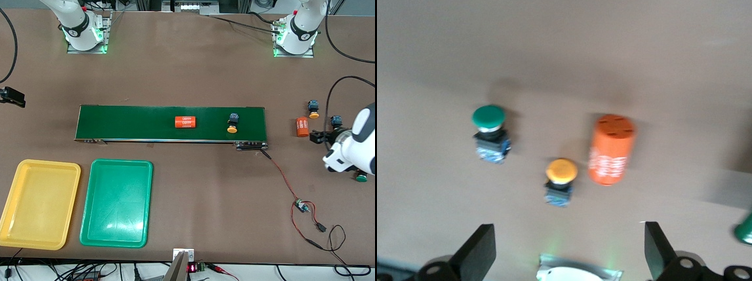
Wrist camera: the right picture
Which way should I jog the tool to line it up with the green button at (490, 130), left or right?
left

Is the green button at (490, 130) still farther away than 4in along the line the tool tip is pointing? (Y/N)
Y

